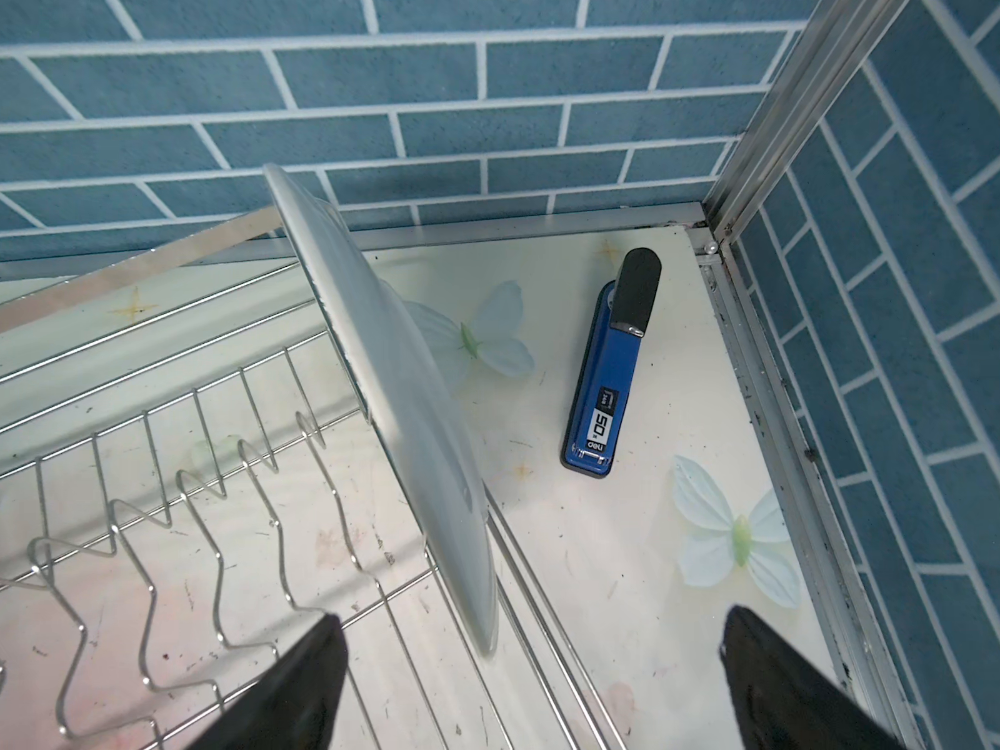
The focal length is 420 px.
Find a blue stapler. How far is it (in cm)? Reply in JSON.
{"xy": [625, 298], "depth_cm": 29.4}
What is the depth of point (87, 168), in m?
0.291
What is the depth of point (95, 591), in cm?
25.5
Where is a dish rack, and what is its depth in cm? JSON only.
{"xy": [221, 498], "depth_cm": 27.8}
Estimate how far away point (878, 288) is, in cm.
29.6
